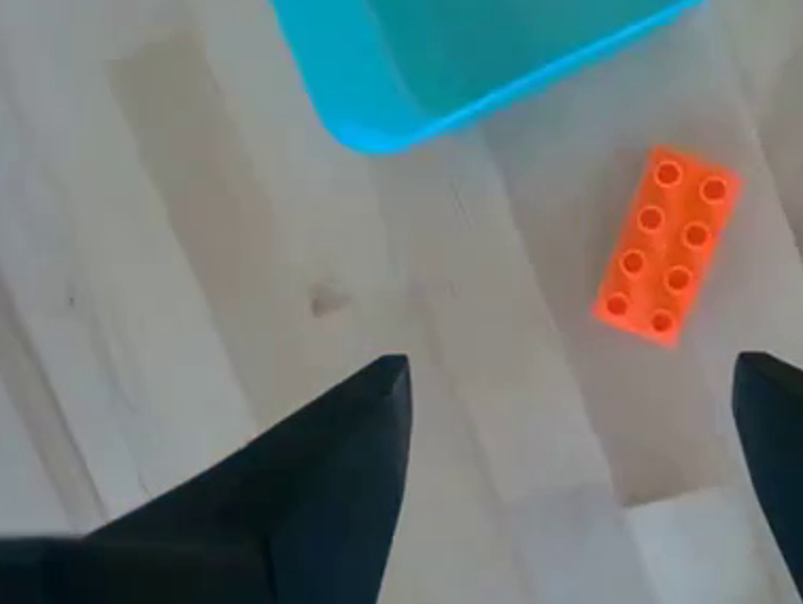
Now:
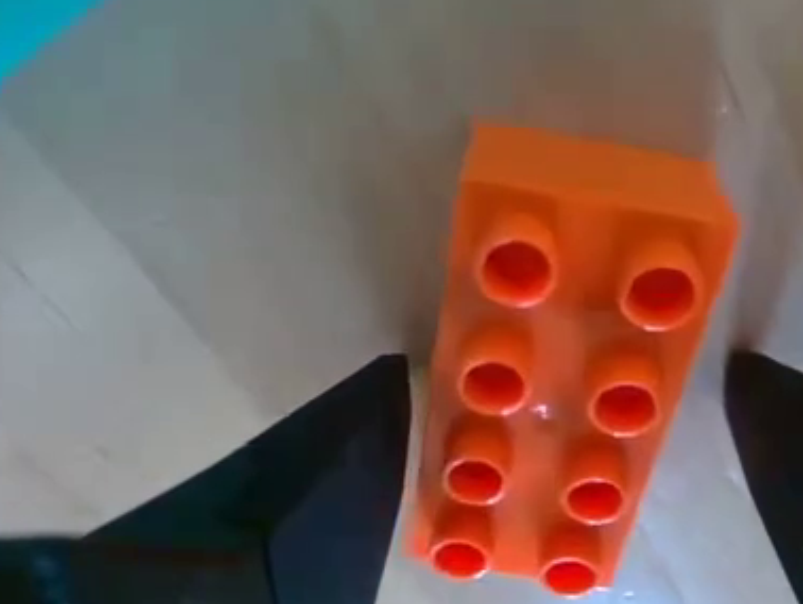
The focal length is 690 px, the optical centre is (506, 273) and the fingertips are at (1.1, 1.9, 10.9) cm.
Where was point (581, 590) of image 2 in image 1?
[665, 329]
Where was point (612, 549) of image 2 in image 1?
[687, 296]
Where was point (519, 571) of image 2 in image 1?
[639, 320]
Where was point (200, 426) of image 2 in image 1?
[506, 283]
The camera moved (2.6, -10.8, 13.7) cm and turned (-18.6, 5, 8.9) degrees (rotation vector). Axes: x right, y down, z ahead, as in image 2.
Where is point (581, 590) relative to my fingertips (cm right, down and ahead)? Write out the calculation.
Match in image 1: (665, 329)
Lens distortion: small
With the camera's turn undone = (665, 329) rotated by (18.6, -5, -8.9) degrees = (596, 82)
Disparity in y = 82 - 590 = -508 px
Pixels from centre = 82 - 273 = -191 px
Depth = (focal length × move down - pixels from centre × move ahead) / disparity = (690 × (-10.8) - (-191) × 13.7) / (-508) = (-7452 - (-2616.7)) / (-508) = -4835.3 / (-508) = 9.5 cm
Right of the camera = (x - centre x) × depth / focal length = (581 - 506) × 9.5 / 690 = 1.0 cm
Down from the camera = (y - centre y) × depth / focal length = (590 - 273) × 9.5 / 690 = 4.4 cm
Offset = (right, down, depth) - fingertips = (1.0, 4.4, 9.5) - (1.1, 1.9, 10.9) = (-0.1, 2.5, -1.4) cm
Between the fingers? no
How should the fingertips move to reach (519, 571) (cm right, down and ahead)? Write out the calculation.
Match in image 1: (639, 320)
Lens distortion: small
With the camera's turn undone = (639, 320) rotated by (18.6, -5, -8.9) degrees = (569, 76)
Disparity in y = 76 - 571 = -495 px
Pixels from centre = 76 - 273 = -197 px
Depth = (focal length × move down - pixels from centre × move ahead) / disparity = (690 × (-10.8) - (-197) × 13.7) / (-495) = (-7452 - (-2698.9)) / (-495) = -4753.1 / (-495) = 9.6 cm
Right of the camera = (x - centre x) × depth / focal length = (519 - 506) × 9.6 / 690 = 0.2 cm
Down from the camera = (y - centre y) × depth / focal length = (571 - 273) × 9.6 / 690 = 4.1 cm
Offset = (right, down, depth) - fingertips = (0.2, 4.1, 9.6) - (1.1, 1.9, 10.9) = (-0.9, 2.2, -1.3) cm
Between the fingers? maybe
